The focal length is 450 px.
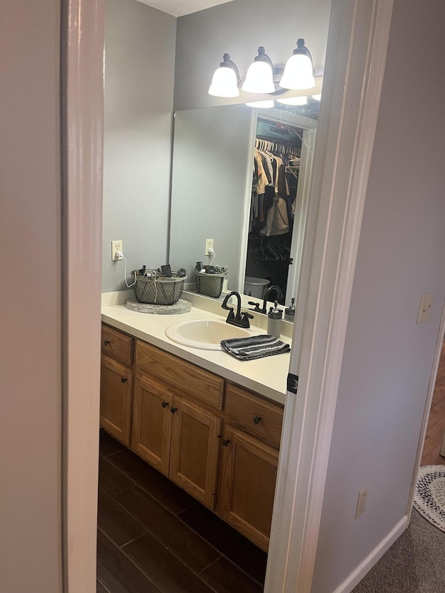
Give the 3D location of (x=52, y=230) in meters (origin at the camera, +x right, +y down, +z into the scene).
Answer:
(-0.22, -0.09, 0.60)

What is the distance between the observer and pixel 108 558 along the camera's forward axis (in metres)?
1.87

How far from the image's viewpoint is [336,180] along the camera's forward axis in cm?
119

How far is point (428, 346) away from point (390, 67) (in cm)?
115

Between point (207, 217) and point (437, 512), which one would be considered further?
point (207, 217)

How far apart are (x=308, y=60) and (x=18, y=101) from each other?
189 cm

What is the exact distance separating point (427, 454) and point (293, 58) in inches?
96.1

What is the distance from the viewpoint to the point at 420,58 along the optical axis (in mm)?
1312

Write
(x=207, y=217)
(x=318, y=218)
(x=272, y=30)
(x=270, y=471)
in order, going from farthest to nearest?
(x=207, y=217) → (x=272, y=30) → (x=270, y=471) → (x=318, y=218)

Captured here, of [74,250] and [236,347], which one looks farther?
[236,347]

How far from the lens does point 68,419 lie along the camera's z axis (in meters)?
0.66

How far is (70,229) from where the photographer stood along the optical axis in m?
0.61

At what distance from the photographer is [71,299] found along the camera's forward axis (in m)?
0.63

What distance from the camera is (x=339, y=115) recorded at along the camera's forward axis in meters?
1.16

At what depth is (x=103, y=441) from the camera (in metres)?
2.69

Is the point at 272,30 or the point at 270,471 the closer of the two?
the point at 270,471

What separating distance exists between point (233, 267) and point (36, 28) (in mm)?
2153

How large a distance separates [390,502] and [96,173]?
194 centimetres

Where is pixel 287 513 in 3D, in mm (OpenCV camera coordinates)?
(206, 686, 1429)

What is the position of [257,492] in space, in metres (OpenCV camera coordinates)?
(0.14, 0.80, 1.84)

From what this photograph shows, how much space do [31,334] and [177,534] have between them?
1.76 m

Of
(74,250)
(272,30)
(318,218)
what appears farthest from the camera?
(272,30)

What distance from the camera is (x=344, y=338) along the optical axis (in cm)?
133
